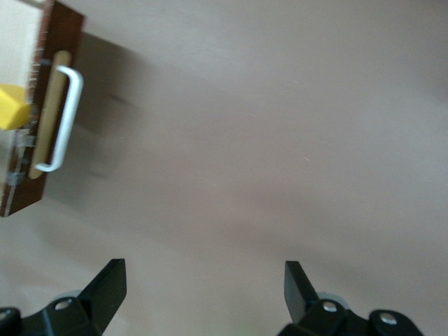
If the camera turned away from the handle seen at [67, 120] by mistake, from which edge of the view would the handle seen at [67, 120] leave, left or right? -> left
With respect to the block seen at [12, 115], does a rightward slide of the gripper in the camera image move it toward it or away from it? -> away from it
